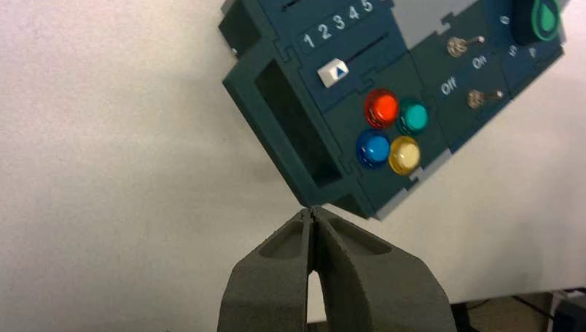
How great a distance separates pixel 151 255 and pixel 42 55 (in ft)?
0.601

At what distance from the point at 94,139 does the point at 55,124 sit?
0.029m

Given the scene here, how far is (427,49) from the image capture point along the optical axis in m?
0.276

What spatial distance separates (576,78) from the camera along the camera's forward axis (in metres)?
0.517

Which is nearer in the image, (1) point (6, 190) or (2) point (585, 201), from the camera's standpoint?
(1) point (6, 190)

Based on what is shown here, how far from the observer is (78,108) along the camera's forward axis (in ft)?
0.817

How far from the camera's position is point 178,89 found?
0.277 metres

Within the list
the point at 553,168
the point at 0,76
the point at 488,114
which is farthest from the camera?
the point at 553,168

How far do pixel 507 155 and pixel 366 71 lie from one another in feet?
1.131

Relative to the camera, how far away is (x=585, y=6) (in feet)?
1.655

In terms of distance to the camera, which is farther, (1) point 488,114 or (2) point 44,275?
(1) point 488,114

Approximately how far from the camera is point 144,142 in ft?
0.891

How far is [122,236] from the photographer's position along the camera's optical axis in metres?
0.274

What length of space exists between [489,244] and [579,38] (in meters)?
0.364

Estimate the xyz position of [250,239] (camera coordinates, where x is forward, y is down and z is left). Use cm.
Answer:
(32.2, 7.5, 4.3)

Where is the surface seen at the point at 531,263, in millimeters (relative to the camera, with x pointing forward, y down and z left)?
(530, 164, -402)

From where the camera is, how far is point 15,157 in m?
0.237

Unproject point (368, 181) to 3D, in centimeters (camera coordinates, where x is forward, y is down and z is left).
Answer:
(26.5, 1.3, -6.3)

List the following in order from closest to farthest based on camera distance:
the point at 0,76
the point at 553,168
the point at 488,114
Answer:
the point at 0,76 → the point at 488,114 → the point at 553,168

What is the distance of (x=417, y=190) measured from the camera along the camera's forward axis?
406 millimetres

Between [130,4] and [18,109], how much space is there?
11.8 cm

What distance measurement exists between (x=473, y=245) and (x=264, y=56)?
423mm

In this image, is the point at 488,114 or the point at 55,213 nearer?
the point at 55,213
